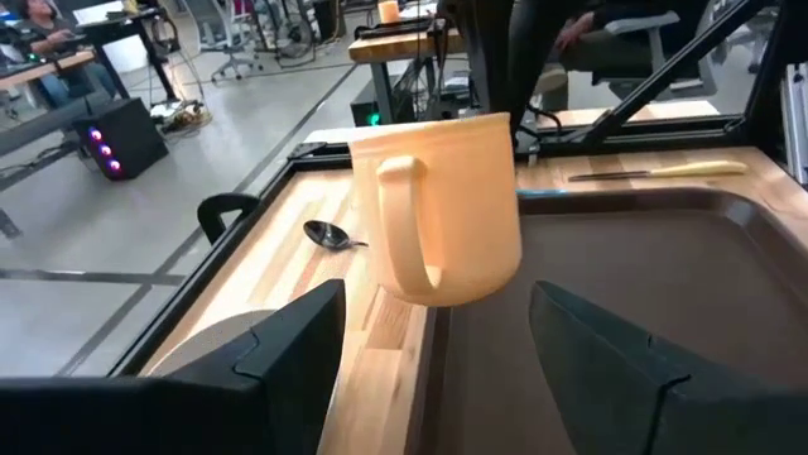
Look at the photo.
Query: How far is the spoon laterally from where the fingertips are?
Result: Just about 11.2 centimetres to the left.
Query: Determine how far the end effector tips are from the mug.
Result: It's 8.2 centimetres.
Query: In gripper-forward terms, how far away is the spoon from the tips?
Result: 41.2 centimetres ahead.
